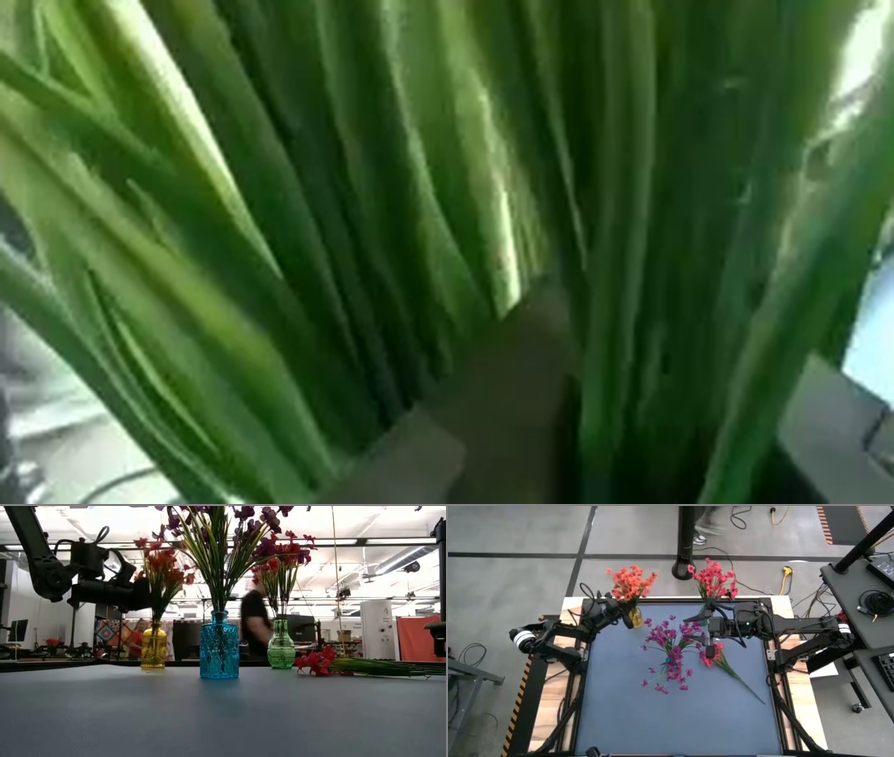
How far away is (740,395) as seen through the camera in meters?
0.079

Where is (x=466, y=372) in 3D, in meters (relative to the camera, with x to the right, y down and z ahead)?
(0.002, 0.009, 0.083)

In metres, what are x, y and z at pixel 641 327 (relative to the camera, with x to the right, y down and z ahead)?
(0.015, 0.006, 0.081)

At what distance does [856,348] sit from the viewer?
442 millimetres

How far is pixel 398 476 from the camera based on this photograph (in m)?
0.068

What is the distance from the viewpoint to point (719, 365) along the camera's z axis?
0.083m

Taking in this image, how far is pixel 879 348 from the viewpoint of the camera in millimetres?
440

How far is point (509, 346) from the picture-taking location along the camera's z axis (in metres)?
0.088

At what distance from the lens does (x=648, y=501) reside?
0.083 metres

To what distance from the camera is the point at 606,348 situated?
0.266 ft

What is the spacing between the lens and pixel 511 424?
0.245 ft
